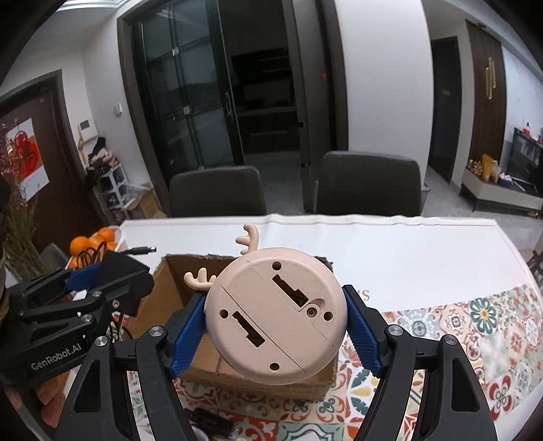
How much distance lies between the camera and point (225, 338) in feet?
0.27

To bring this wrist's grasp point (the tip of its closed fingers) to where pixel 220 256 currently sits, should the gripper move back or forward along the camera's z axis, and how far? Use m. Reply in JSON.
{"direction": "forward", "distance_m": 0.131}

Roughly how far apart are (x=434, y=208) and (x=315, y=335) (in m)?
2.28

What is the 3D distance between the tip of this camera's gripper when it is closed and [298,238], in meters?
0.37

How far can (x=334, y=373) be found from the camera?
0.445 ft

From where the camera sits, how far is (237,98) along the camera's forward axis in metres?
2.70

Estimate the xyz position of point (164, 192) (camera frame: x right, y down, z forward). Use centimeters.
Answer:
(-98.3, -37.0, 165.3)

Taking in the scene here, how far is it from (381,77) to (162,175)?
180.1cm

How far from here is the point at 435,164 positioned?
235.6 cm

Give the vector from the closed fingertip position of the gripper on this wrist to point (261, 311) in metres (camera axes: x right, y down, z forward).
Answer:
(-0.007, -0.003, -0.042)

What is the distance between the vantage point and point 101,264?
0.13 metres

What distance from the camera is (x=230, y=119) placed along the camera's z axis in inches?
48.70

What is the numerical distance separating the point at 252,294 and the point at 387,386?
0.07m

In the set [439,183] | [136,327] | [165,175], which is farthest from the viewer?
[439,183]

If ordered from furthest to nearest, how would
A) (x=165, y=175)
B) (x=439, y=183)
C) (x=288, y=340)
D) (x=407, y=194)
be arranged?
1. (x=439, y=183)
2. (x=165, y=175)
3. (x=407, y=194)
4. (x=288, y=340)

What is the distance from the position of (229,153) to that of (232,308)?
1.51 m

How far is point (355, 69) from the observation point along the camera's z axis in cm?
83.8

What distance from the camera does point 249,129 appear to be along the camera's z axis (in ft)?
9.63

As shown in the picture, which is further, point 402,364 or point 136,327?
point 136,327

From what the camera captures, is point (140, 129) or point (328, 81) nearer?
point (328, 81)

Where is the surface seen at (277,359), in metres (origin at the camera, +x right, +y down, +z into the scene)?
(0.001, 0.054, 0.079)

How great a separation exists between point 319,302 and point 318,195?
25.82 inches

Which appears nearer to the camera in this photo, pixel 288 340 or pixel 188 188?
pixel 288 340

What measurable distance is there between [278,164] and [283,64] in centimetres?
158.5

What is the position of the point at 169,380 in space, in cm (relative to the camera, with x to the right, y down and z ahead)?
(-3.6, 5.1, 5.3)

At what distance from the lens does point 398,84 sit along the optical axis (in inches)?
32.54

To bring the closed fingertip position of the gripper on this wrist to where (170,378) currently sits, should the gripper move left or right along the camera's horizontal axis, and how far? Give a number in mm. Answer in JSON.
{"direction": "left", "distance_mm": 39}
